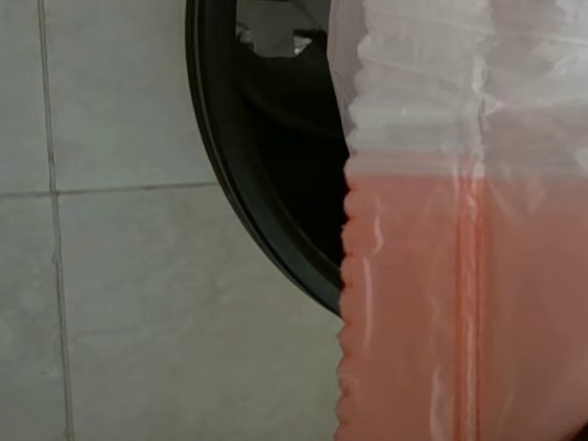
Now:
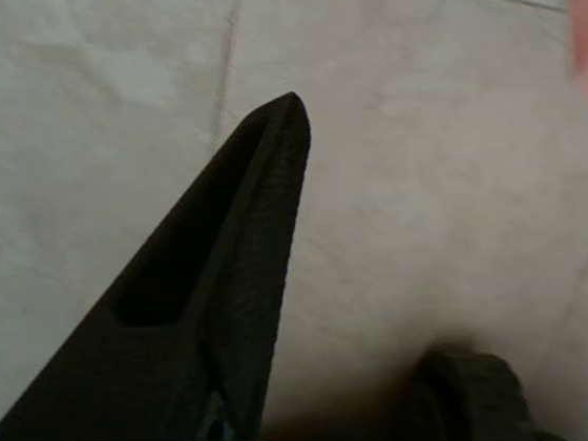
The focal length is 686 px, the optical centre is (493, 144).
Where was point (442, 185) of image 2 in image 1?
[298, 355]
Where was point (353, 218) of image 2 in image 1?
[221, 411]
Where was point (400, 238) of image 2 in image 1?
[273, 417]
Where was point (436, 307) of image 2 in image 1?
out of view
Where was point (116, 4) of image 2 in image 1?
out of view
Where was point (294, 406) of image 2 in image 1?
out of view
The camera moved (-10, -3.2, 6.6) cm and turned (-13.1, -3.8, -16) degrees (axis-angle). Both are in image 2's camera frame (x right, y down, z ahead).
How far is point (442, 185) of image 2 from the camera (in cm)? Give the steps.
In image 1: (298, 355)
Lens distortion: small
With the camera's turn undone = (298, 355) rotated by (13.1, 3.8, 16) degrees = (325, 140)
Parallax in x = 325 − 442 = -117 px
Pixels from centre = 325 − 493 = -168 px
Depth = (focal length × move right − pixels from centre × move ahead) / parallax = (686 × (-10) − (-168) × 6.6) / (-117) = (-6860 − (-1108.8)) / (-117) = -5751.2 / (-117) = 49.2 cm
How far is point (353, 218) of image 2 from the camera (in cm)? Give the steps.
In image 1: (221, 411)
Lens distortion: small
With the camera's turn undone = (221, 411) rotated by (13.1, 3.8, 16) degrees = (246, 169)
Parallax in x = 246 − 353 = -107 px
Pixels from centre = 246 − 493 = -247 px
Depth = (focal length × move right − pixels from centre × move ahead) / parallax = (686 × (-10) − (-247) × 6.6) / (-107) = (-6860 − (-1630.2)) / (-107) = -5229.8 / (-107) = 48.9 cm
